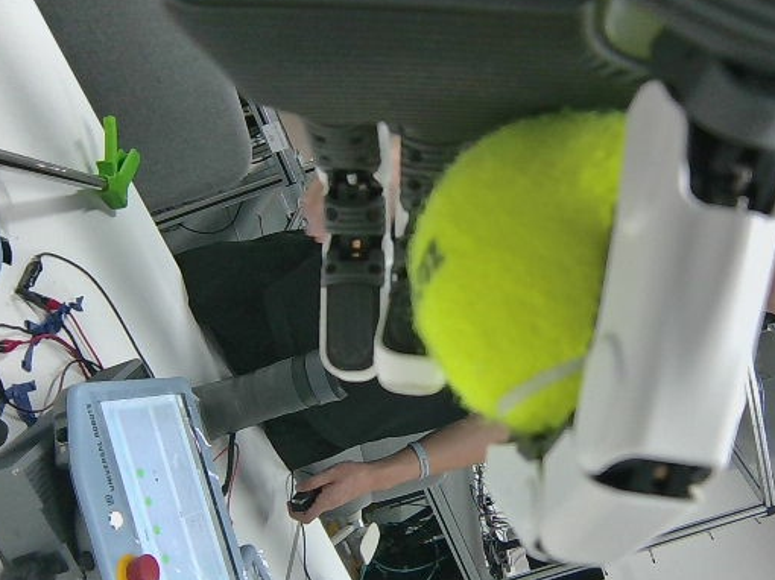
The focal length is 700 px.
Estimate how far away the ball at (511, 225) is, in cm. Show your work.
Real size ≈ 4.8 cm
Opposite edges: (480, 413), (530, 119)
Size in pixels = sqrt((530 - 480)^2 + (413 - 119)^2) = 298 px
Depth = focal length * real size / size in pixels = 700 * 4.8 / 298 = 11.3 cm
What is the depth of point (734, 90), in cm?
7.7
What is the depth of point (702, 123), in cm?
8.2
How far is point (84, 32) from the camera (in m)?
1.178
